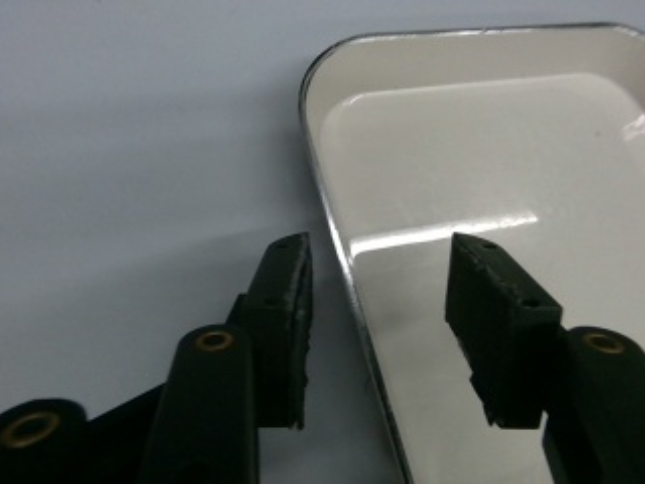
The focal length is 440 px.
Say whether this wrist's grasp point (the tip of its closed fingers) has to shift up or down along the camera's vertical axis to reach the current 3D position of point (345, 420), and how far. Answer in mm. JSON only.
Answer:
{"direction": "down", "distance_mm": 41}

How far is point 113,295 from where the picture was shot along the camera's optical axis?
0.399 ft

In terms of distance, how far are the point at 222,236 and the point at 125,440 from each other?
0.07m

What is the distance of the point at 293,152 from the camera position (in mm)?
146

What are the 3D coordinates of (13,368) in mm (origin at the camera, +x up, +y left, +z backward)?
(-31, 77, -112)

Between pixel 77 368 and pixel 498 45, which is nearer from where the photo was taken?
pixel 77 368

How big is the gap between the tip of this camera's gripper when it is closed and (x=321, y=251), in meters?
0.03

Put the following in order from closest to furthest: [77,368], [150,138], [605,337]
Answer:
[605,337], [77,368], [150,138]

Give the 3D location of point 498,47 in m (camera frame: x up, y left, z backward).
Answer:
(0.072, -0.066, -0.159)

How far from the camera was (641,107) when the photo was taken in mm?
177

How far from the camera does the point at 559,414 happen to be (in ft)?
0.21

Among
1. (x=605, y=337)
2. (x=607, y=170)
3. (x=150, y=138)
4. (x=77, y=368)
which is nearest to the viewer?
(x=605, y=337)

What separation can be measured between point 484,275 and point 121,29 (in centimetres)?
14.7

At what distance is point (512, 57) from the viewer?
6.45 inches

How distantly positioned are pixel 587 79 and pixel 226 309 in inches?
6.87

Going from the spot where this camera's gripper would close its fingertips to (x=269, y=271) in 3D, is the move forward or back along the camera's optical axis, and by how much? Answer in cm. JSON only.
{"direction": "back", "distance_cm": 2.8}

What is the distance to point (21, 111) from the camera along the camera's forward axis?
13.6cm

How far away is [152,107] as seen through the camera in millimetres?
144

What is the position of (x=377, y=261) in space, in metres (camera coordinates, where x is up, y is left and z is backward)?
(-0.006, -0.018, -0.137)

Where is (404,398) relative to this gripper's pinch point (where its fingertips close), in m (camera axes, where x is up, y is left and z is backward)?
(-0.037, -0.008, -0.011)

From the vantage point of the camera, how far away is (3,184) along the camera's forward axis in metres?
0.13

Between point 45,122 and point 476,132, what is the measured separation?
0.14 metres

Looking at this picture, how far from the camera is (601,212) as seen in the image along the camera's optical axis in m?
0.16

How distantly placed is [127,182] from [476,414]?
0.407 ft

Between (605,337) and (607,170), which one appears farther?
(607,170)
